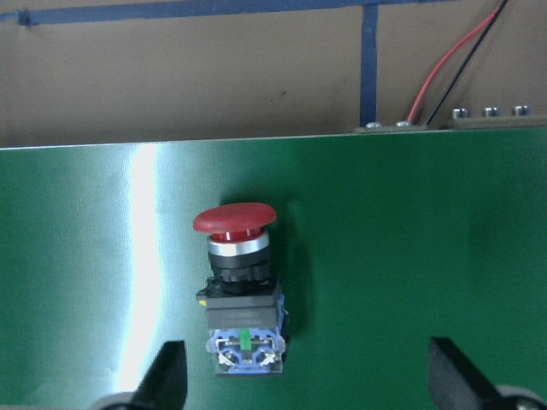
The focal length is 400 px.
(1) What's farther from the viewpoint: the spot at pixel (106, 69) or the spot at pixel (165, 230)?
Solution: The spot at pixel (106, 69).
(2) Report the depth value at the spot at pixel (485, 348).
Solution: 19.9 cm.
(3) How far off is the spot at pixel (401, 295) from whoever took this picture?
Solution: 20.1 cm.
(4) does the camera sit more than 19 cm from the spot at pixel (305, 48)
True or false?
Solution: True.
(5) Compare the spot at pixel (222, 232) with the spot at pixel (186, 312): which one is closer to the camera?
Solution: The spot at pixel (222, 232).
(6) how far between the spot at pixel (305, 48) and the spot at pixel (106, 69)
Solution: 13.8 cm.
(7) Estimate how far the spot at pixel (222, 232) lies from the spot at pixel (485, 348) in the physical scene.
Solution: 14.4 cm.
